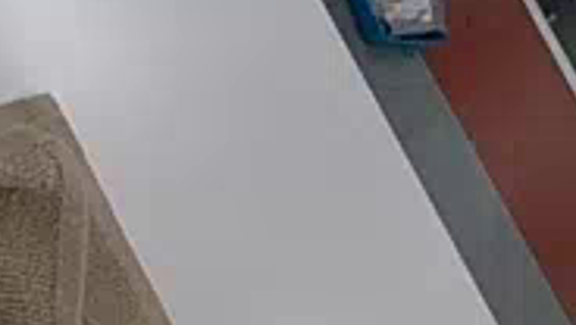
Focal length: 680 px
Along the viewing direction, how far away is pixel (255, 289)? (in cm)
34.8 centimeters
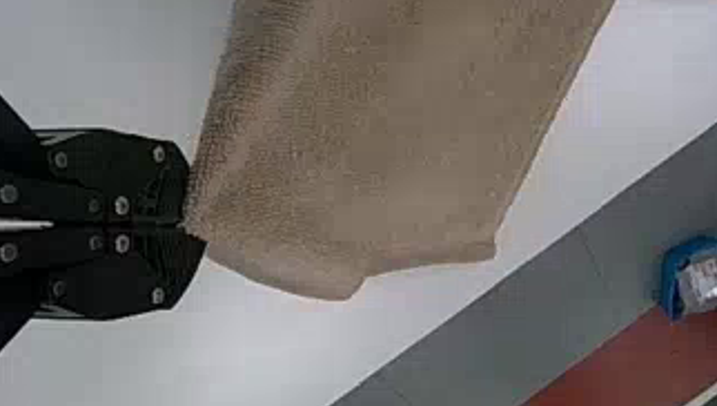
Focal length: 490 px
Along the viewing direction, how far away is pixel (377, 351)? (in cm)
44.2 centimeters
